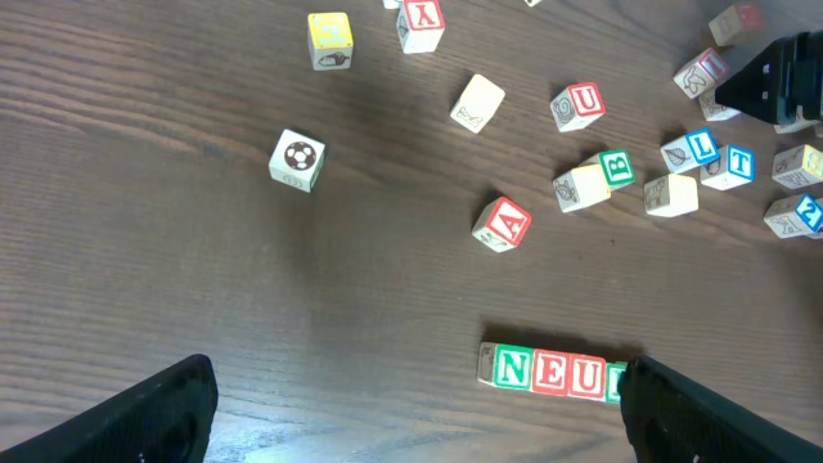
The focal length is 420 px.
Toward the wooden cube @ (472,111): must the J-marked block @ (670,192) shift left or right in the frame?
Left.
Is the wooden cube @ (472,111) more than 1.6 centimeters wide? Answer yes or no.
Yes.
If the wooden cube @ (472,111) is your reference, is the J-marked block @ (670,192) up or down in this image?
Down.
